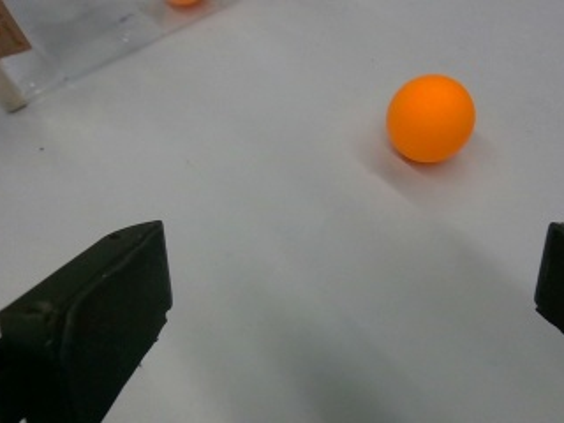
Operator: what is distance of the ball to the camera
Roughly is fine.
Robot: 163 mm
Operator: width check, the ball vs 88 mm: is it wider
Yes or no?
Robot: No
